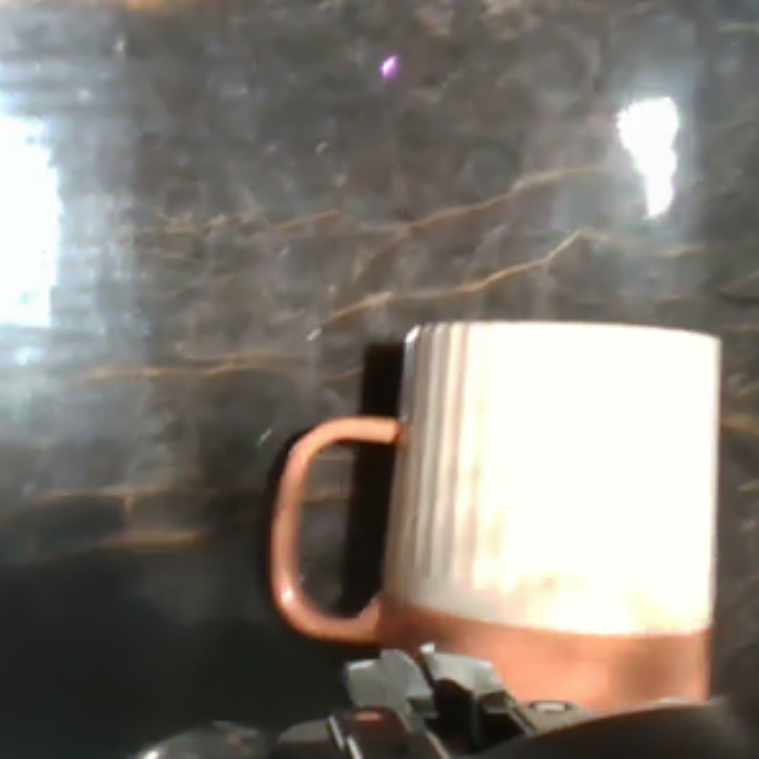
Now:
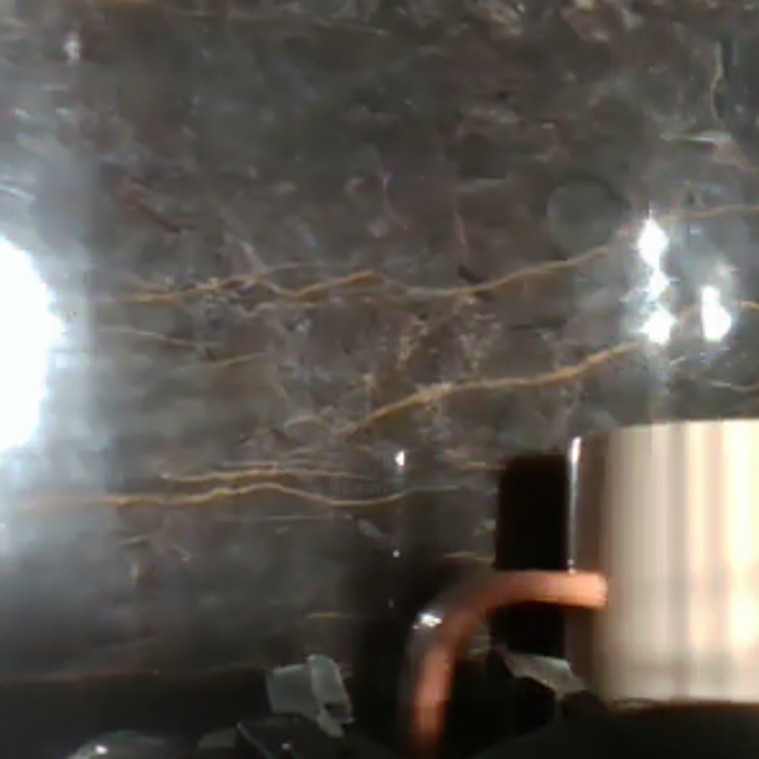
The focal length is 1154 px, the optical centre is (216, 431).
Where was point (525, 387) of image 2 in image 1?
[443, 297]
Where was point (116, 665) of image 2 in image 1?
[151, 486]
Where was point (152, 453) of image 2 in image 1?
[178, 339]
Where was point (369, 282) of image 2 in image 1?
[332, 219]
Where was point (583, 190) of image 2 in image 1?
[491, 152]
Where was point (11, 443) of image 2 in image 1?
[81, 330]
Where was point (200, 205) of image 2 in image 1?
[213, 162]
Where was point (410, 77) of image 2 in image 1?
[366, 67]
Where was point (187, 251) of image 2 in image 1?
[203, 195]
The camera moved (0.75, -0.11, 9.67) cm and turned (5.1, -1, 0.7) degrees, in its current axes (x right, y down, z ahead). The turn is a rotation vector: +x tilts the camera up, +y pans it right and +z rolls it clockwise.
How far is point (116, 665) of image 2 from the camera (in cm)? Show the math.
Match in image 1: (151, 486)
Lens distortion: small
Corrected for the turn = (151, 486) rotated by (-5.1, 1, -0.7) degrees = (172, 590)
Shift in y = 590 - 665 = -75 px
Pixels from centre = 590 - 431 = 159 px
Depth = (focal length * move down - pixels from centre * move ahead) / shift = (1154 * (-0.11) - 159 * 9.67) / (-75) = (-126.94 - 1537.53) / (-75) = -1664.47 / (-75) = 22.2 cm
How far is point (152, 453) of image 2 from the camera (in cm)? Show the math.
Match in image 1: (178, 339)
Lens distortion: small
Corrected for the turn = (178, 339) rotated by (-5.1, 1, -0.7) degrees = (198, 442)
Shift in x = 198 - 152 = 46 px
Pixels from centre = 198 - 216 = -18 px
Depth = (focal length * move right - pixels from centre * move ahead) / shift = (1154 * 0.75 - (-18) * 9.67) / 46 = (865.5 - (-174.06)) / 46 = 1039.56 / 46 = 22.6 cm
